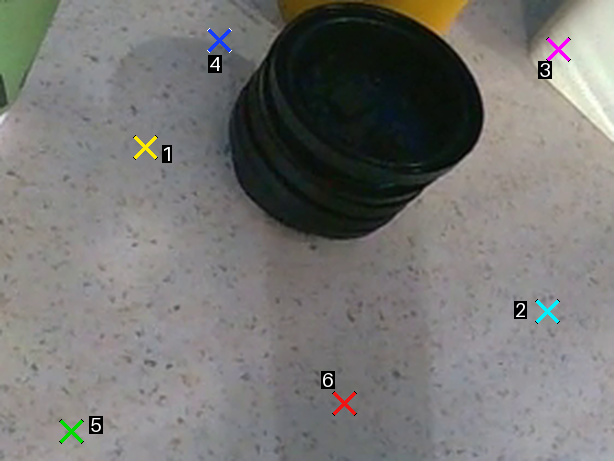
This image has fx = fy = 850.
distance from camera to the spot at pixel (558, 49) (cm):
53.6
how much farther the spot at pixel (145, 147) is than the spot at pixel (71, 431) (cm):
8.5
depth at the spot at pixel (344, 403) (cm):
35.2
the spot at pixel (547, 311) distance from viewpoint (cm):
43.7
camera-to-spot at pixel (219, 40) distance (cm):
43.7
